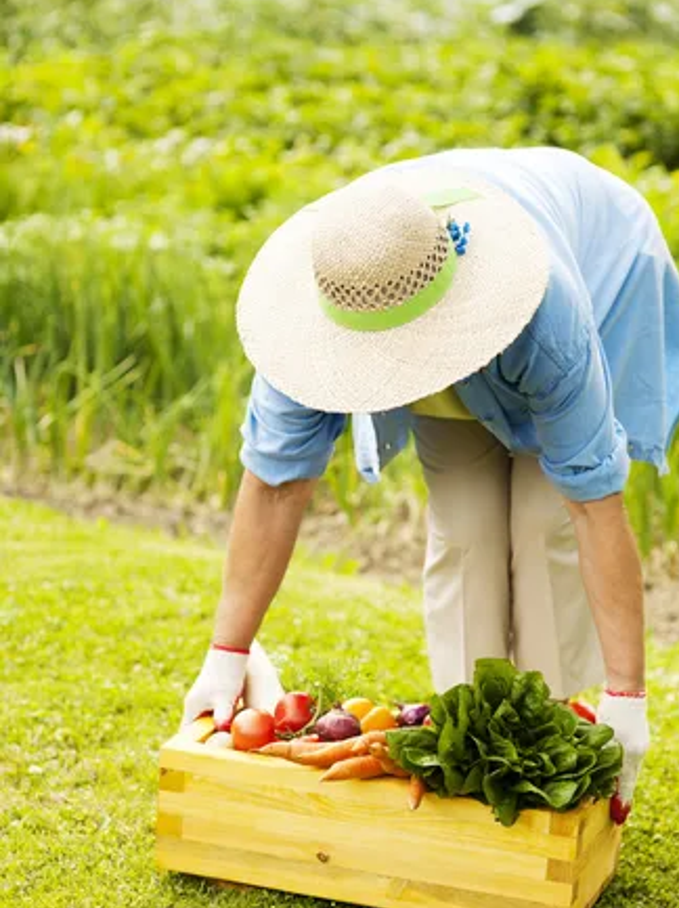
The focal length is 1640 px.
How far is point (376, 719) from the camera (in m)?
3.019
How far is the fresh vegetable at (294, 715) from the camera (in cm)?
306.1
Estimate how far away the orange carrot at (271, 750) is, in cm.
291.4
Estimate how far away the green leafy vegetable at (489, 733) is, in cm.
276.8
